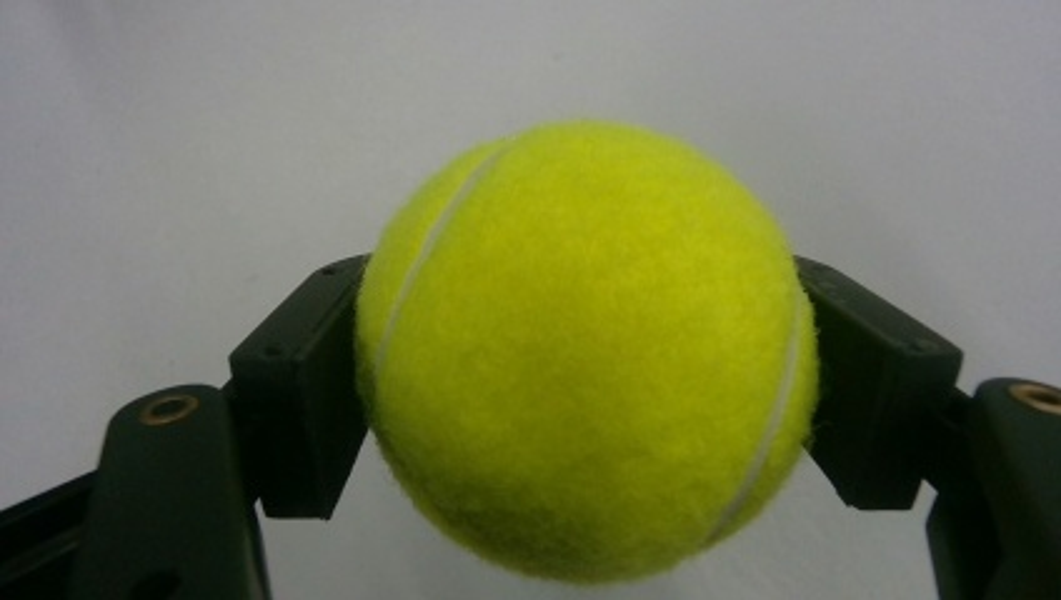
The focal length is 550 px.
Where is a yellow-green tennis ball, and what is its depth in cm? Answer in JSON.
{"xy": [586, 363], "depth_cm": 6.4}
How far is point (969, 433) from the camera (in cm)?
6.6
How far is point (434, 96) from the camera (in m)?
0.22
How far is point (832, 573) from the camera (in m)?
0.16
